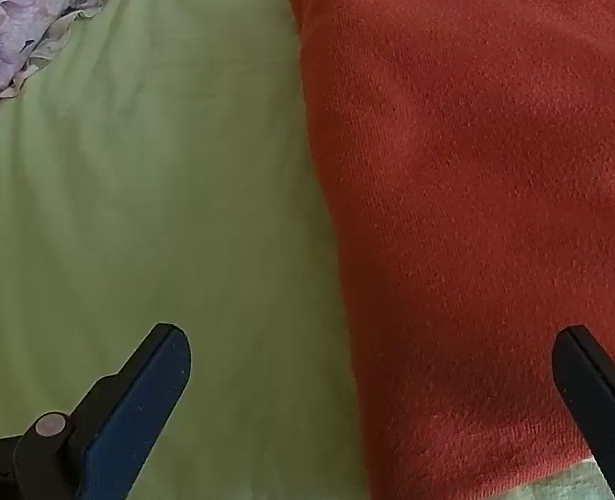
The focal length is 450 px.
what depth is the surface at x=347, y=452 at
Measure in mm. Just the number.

166

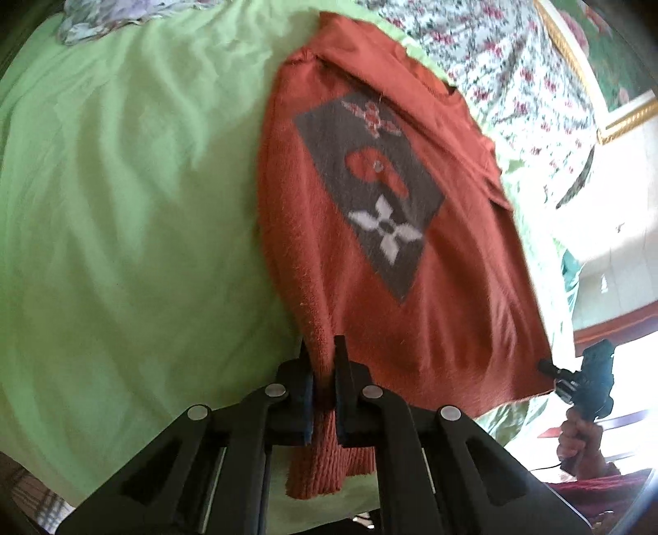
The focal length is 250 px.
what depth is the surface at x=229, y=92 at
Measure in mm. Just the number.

157

